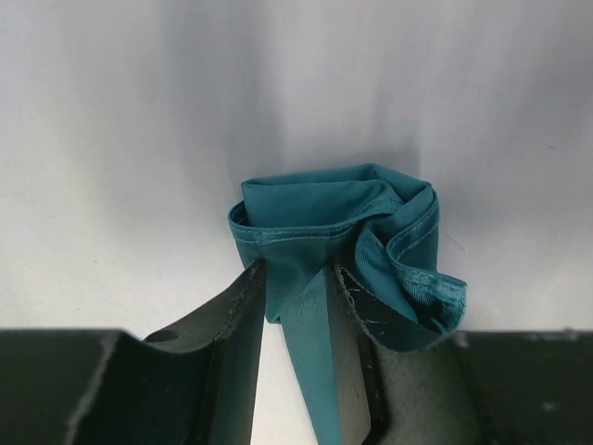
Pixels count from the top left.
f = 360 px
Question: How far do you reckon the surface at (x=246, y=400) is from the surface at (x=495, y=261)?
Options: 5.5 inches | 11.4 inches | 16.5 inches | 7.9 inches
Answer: 5.5 inches

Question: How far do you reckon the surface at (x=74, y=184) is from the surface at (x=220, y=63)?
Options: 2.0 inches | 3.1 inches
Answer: 3.1 inches

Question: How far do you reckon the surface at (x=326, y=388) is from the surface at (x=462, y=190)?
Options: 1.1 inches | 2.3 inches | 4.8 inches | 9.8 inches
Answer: 4.8 inches

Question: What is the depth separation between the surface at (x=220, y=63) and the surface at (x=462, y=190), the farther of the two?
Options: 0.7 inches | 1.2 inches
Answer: 1.2 inches

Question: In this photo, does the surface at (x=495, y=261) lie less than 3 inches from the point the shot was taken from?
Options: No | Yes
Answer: No

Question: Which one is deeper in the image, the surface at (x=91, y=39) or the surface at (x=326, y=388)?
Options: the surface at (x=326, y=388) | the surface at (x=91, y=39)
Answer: the surface at (x=326, y=388)

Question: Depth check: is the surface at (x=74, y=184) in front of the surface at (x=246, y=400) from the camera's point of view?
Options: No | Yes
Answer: No

